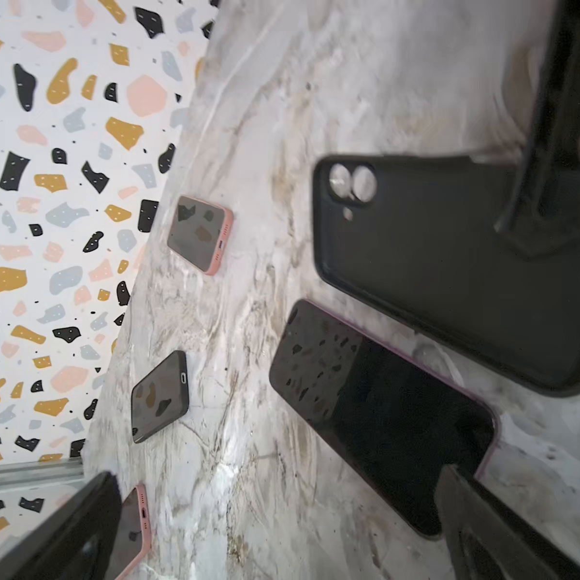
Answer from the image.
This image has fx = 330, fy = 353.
Does the glossy black phone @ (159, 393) lie within pixel columns 0 to width / 2? Answer: Yes.
Should a centred tool travel away from or towards the left side of the frame to grab the glossy black phone? Answer: Towards.
